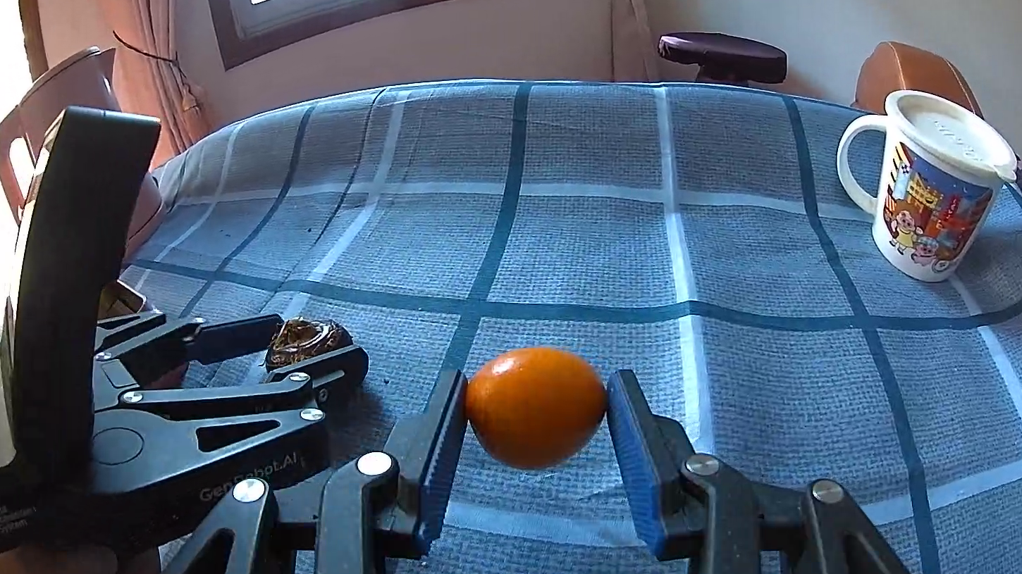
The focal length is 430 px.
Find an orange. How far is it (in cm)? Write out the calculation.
Pixel: (535, 402)
Opposite edges: (476, 435), (597, 375)
Span in pixels = √((597 - 476)² + (435 - 375)²) = 135 px
Real span ≈ 3.6 cm
Distance from the camera = focal length · real span / span in pixels = 430 · 3.6 / 135 = 11.5 cm
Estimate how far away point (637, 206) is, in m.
0.268
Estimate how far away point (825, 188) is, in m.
0.252
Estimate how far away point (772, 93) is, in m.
0.284
